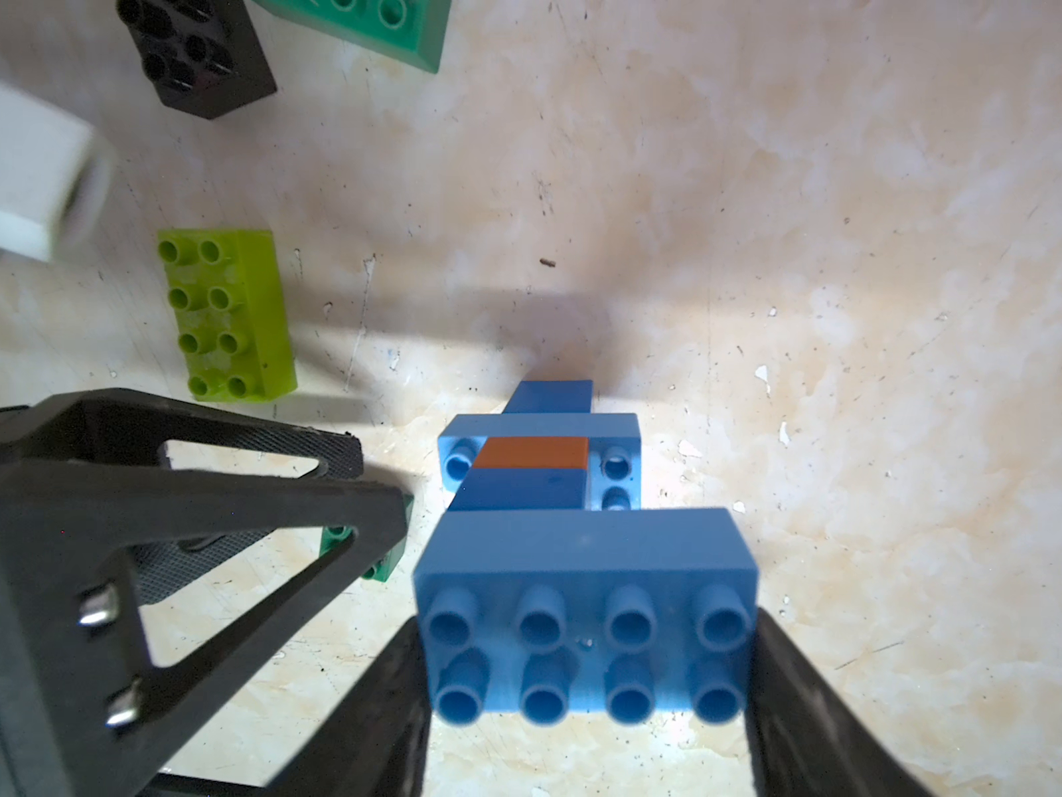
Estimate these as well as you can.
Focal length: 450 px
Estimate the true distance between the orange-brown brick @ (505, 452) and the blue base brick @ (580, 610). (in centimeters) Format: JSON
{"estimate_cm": 5.4}

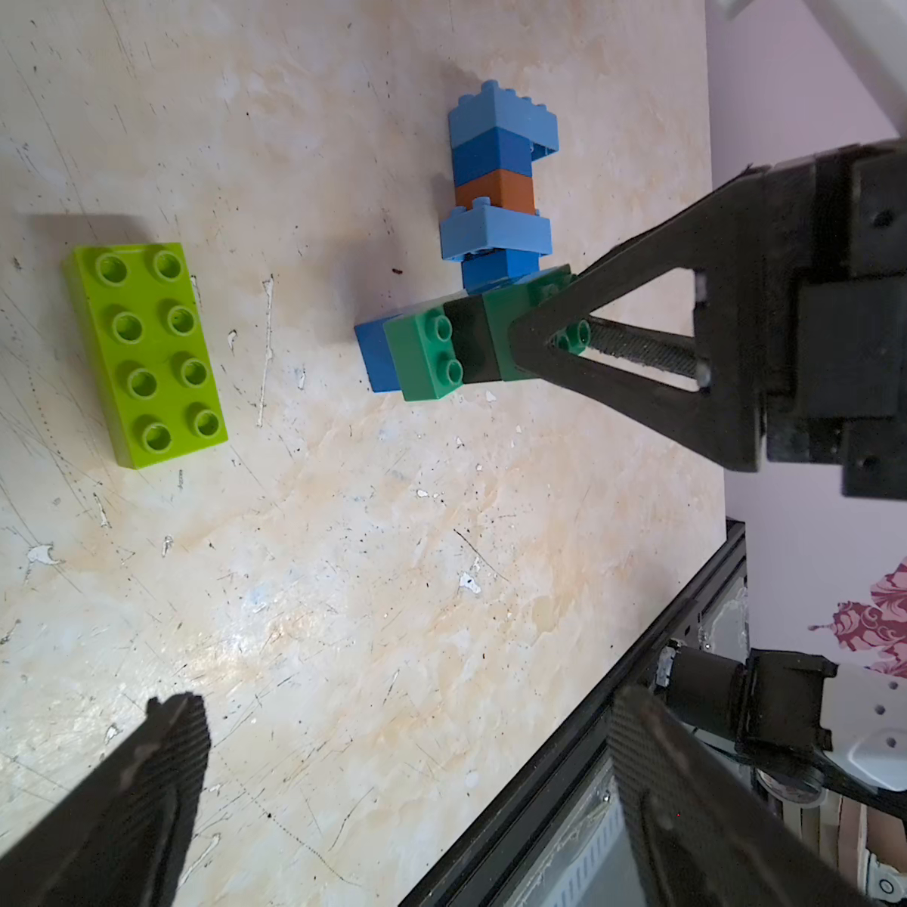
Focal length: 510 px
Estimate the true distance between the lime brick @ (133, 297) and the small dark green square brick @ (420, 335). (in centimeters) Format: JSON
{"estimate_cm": 9.6}

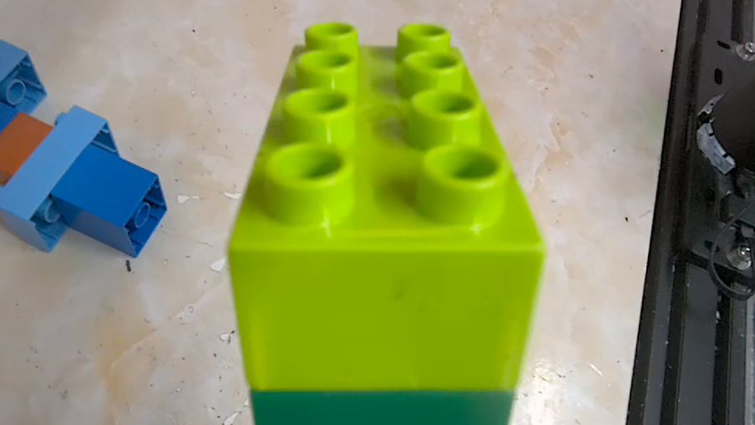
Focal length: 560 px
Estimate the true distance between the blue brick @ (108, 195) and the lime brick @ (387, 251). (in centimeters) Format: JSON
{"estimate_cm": 24.9}

